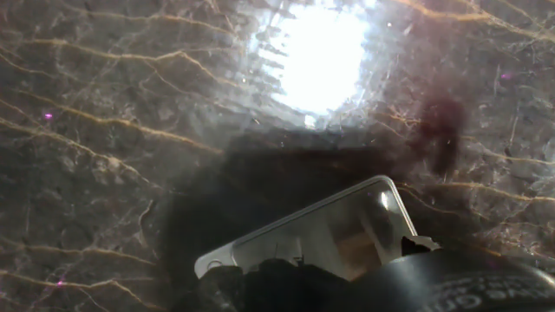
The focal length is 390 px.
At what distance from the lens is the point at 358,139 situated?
0.23 m

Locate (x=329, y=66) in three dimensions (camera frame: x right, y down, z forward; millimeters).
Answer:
(26, -53, 227)

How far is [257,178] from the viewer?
23.5 centimetres

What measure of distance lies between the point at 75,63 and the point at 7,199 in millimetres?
93

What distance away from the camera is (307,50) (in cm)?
22.6

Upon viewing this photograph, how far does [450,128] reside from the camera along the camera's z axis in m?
0.23

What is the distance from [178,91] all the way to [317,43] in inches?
3.36

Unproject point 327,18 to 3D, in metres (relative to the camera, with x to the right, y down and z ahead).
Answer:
(0.025, -0.079, 0.223)

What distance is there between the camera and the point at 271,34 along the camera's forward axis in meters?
0.23

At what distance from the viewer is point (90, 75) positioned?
22.8cm

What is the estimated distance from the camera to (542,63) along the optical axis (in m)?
0.23

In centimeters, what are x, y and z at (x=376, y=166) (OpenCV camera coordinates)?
(5.6, 0.5, 23.4)

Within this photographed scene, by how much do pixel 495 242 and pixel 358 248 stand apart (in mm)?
85

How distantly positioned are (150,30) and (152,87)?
3.2 cm

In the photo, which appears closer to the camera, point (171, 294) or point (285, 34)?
point (285, 34)

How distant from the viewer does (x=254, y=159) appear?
0.23 metres

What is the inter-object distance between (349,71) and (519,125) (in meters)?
0.10

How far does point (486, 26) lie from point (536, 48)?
32 millimetres

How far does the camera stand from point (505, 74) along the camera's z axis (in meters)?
0.23
